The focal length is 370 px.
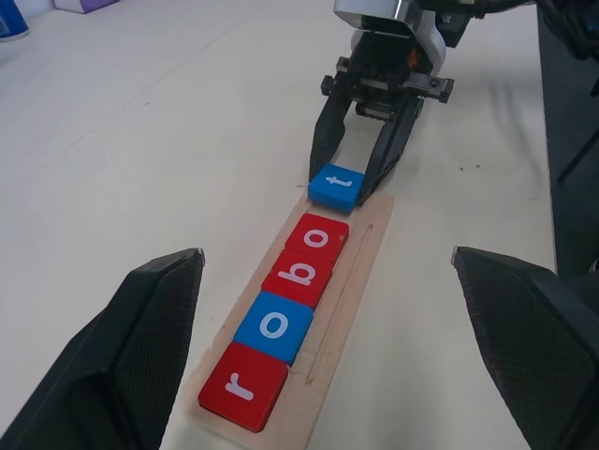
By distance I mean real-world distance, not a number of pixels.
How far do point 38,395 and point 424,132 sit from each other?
0.980ft

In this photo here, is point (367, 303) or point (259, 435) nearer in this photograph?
point (259, 435)

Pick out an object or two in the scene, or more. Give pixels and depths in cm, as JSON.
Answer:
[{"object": "wooden tray", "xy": [351, 272], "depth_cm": 20.6}]

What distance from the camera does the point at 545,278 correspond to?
7.3 cm

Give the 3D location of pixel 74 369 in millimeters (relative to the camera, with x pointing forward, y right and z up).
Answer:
(58, -36, -23)

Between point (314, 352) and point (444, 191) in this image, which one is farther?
point (444, 191)

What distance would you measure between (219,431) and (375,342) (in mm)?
82

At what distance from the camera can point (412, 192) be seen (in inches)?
9.87

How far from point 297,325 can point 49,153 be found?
11.53 inches

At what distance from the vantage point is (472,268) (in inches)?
3.73

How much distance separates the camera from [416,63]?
0.234 meters

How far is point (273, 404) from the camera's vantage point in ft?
0.521

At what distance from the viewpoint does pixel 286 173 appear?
275 millimetres

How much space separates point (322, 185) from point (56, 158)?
0.245m

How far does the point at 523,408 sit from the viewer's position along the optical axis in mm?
72

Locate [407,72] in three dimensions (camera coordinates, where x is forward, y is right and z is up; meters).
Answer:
(0.229, 0.068, 0.097)

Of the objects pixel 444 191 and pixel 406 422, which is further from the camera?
pixel 444 191

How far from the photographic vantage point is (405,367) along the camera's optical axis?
0.171 meters
